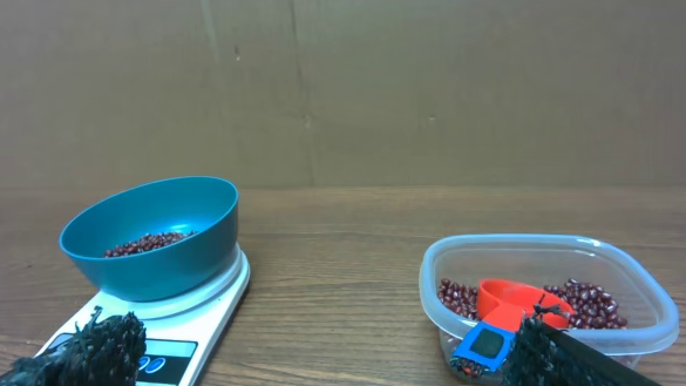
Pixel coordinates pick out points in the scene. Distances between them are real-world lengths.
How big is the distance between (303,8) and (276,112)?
0.521ft

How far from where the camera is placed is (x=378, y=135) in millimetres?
599

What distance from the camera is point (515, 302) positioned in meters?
0.294

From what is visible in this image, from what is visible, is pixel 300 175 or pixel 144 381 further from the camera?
pixel 300 175

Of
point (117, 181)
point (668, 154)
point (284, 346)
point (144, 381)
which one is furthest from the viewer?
point (117, 181)

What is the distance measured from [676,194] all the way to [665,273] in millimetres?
215

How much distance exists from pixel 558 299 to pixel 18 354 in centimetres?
48.3

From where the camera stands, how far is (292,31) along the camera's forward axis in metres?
0.555

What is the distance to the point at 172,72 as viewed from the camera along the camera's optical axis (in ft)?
2.017

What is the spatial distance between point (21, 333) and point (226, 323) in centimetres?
21.7

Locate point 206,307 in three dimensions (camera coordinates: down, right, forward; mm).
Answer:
(109, -129, 356)

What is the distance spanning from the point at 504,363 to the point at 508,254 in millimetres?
152

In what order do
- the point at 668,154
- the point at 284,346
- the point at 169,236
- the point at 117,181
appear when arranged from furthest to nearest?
the point at 117,181 > the point at 668,154 > the point at 169,236 > the point at 284,346

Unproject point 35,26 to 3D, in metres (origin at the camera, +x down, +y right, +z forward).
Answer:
(-0.281, -0.518, 0.623)

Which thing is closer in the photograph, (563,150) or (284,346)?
(284,346)

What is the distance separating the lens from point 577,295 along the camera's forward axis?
316mm

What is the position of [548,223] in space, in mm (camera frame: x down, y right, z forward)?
(39, 262, 492)

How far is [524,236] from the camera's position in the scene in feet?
1.096

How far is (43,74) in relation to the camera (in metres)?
0.660

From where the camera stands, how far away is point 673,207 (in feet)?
1.657

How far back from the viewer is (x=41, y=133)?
0.717 m

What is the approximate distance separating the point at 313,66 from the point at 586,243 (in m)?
0.422

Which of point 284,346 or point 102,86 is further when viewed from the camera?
point 102,86
